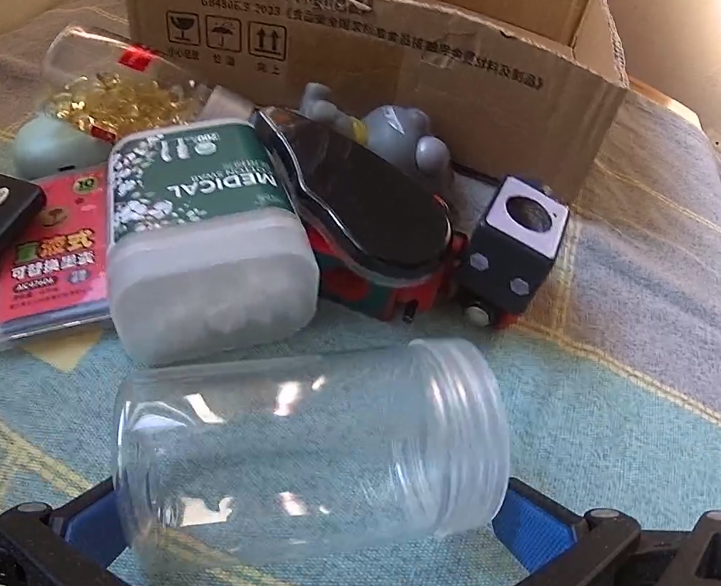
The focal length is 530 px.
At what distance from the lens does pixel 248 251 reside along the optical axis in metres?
0.148

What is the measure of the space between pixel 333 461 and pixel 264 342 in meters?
0.066

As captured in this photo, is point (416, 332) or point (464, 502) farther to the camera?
point (416, 332)

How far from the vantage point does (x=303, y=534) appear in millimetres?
114

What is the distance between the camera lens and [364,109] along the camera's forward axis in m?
0.249

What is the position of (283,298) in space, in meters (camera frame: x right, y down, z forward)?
(-0.024, 0.002, 0.161)

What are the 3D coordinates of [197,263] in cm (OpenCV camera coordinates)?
(-4.5, -0.9, 14.3)

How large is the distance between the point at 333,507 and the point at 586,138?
19.2 cm

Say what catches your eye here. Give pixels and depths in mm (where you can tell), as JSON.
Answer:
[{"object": "empty clear jar", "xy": [312, 445]}, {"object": "cardboard box", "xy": [376, 43], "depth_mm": 221}]

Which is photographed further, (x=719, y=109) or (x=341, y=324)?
(x=719, y=109)

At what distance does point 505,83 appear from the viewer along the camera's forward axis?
214mm

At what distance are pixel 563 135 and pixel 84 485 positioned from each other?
234mm

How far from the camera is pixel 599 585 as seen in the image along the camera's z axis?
0.220 ft

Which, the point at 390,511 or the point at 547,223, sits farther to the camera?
the point at 547,223

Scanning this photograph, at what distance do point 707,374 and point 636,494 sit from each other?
0.083 m

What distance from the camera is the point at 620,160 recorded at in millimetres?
311

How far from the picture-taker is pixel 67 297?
16.7 cm

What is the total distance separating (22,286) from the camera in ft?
0.550
